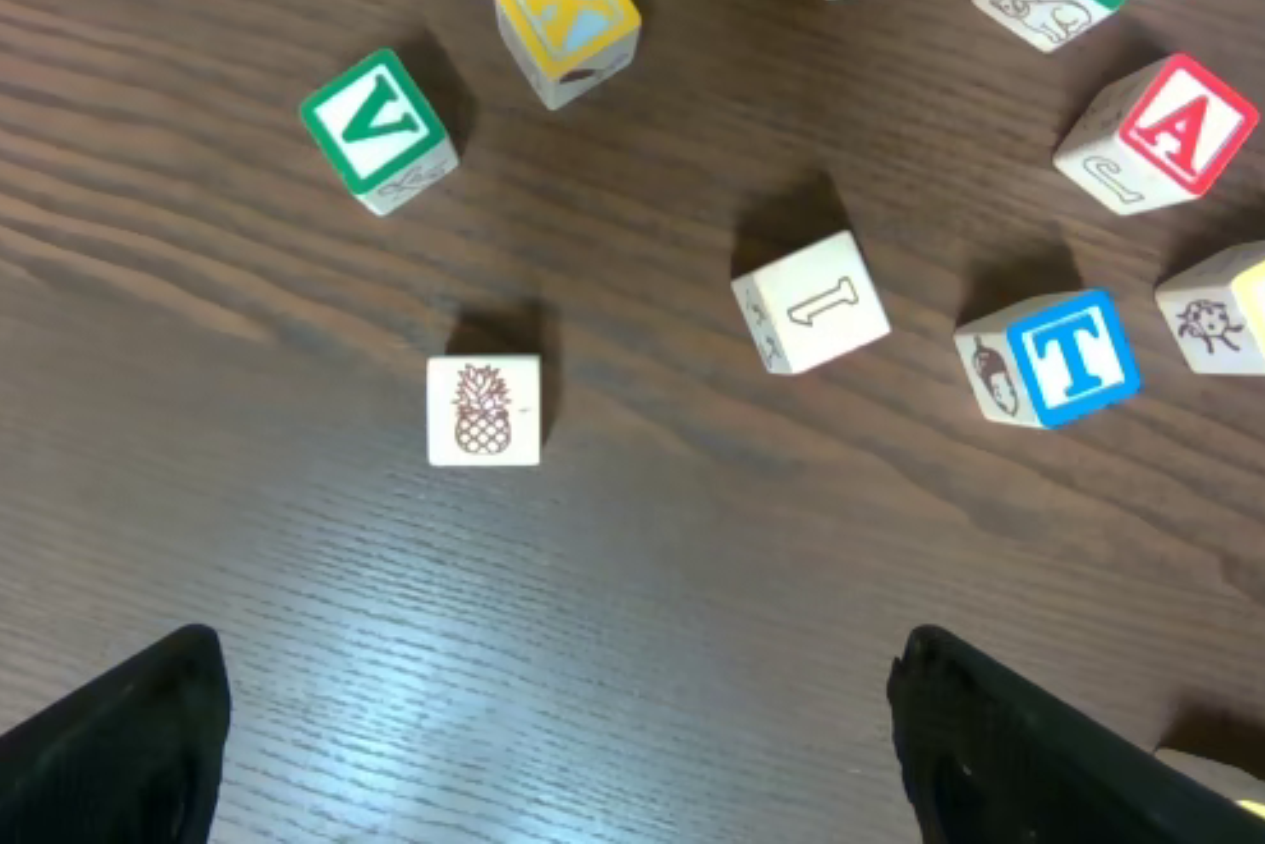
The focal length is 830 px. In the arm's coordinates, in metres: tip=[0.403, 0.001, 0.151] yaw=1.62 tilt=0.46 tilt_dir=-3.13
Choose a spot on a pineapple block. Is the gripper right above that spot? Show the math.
Pineapple block: at (481, 384)
Where the gripper would land: (538, 494)
Gap right in the picture ≈ -0.015 m
Gap up in the picture ≈ 0.034 m
Picture right, in the arm's axes = (cos(yaw), sin(yaw)) = (cos(1.62), sin(1.62)) = (-0.049, 0.999)
Picture up, in the arm's axes = (-sin(yaw), cos(yaw)) = (-0.999, -0.049)
Move = gap right · picture right + gap up · picture up = -0.015 · (-0.049, 0.999) + 0.034 · (-0.999, -0.049) = (-0.033, -0.017) m
Target = tip + move = (0.403, 0.001) + (-0.033, -0.017) = (0.370, -0.016) m
Distance to move = √((-0.033)² + (-0.017)²) = 0.037 m
Lined up (within 0.02 m)? 0.037 ≥ 0.02, so no
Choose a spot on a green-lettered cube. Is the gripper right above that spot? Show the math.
Green-lettered cube: at (379, 131)
Where the gripper would land: (538, 494)
Gap right in the picture ≈ -0.043 m
Gap up in the picture ≈ 0.100 m
Picture right, in the arm's axes = (cos(yaw), sin(yaw)) = (cos(1.62), sin(1.62)) = (-0.049, 0.999)
Picture up, in the arm's axes = (-sin(yaw), cos(yaw)) = (-0.999, -0.049)
Move = gap right · picture right + gap up · picture up = -0.043 · (-0.049, 0.999) + 0.100 · (-0.999, -0.049) = (-0.098, -0.048) m
Target = tip + move = (0.403, 0.001) + (-0.098, -0.048) = (0.305, -0.047) m
Distance to move = √((-0.098)² + (-0.048)²) = 0.109 m
Lined up (within 0.02 m)? 0.109 ≥ 0.02, so no
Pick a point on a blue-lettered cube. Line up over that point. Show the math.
Blue-lettered cube: at (1049, 361)
Where the gripper would land: (538, 494)
Gap right in the picture ≈ 0.137 m
Gap up in the picture ≈ 0.041 m
Picture right, in the arm's axes = (cos(yaw), sin(yaw)) = (cos(1.62), sin(1.62)) = (-0.049, 0.999)
Picture up, in the arm's axes = (-sin(yaw), cos(yaw)) = (-0.999, -0.049)
Move = gap right · picture right + gap up · picture up = 0.137 · (-0.049, 0.999) + 0.041 · (-0.999, -0.049) = (-0.048, 0.135) m
Target = tip + move = (0.403, 0.001) + (-0.048, 0.135) = (0.355, 0.136) m
Distance to move = √((-0.048)² + 0.135²) = 0.143 m
Lined up to begin with (within 0.02 m)? 0.143 ≥ 0.02, so no
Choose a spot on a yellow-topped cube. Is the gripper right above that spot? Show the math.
Yellow-topped cube: at (566, 14)
Where the gripper would land: (538, 494)
Gap right in the picture ≈ 0.005 m
Gap up in the picture ≈ 0.132 m
Picture right, in the arm's axes = (cos(yaw), sin(yaw)) = (cos(1.62), sin(1.62)) = (-0.049, 0.999)
Picture up, in the arm's axes = (-sin(yaw), cos(yaw)) = (-0.999, -0.049)
Move = gap right · picture right + gap up · picture up = 0.005 · (-0.049, 0.999) + 0.132 · (-0.999, -0.049) = (-0.132, -0.001) m
Target = tip + move = (0.403, 0.001) + (-0.132, -0.001) = (0.271, 0.000) m
Distance to move = √((-0.132)² + (-0.001)²) = 0.132 m
Lined up (within 0.02 m)? 0.132 ≥ 0.02, so no
